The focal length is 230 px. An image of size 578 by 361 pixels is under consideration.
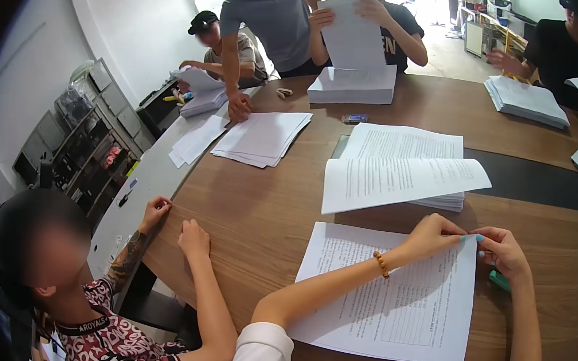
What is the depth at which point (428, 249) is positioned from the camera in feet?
0.873

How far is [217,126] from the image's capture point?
92.6 centimetres

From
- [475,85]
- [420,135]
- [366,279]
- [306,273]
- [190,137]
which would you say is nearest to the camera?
[366,279]

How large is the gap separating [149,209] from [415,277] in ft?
2.500

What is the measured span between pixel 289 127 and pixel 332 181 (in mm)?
357

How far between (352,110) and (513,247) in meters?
0.599

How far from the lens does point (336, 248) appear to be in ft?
1.219

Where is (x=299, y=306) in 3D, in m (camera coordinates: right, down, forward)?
(0.010, 0.175, 0.278)

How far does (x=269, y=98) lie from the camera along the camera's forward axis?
3.084 feet

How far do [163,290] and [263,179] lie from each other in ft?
4.150

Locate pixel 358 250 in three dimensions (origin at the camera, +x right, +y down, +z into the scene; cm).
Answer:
(11.6, 11.9, 35.6)

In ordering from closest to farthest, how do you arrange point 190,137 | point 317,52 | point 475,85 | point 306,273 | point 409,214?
point 306,273 < point 409,214 < point 475,85 < point 317,52 < point 190,137

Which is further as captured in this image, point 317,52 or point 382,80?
point 317,52

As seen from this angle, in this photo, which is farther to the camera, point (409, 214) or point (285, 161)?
point (285, 161)

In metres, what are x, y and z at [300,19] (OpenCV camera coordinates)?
(0.029, -0.830, 0.948)

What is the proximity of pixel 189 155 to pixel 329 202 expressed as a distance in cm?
68.9

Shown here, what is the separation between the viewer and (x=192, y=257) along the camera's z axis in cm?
45.7

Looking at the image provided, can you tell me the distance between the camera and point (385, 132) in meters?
0.541

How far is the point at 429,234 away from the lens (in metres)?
0.269

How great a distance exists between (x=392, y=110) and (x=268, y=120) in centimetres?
43.3

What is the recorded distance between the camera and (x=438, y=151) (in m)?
0.455

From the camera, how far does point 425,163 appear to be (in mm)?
341

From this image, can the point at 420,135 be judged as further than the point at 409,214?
Yes
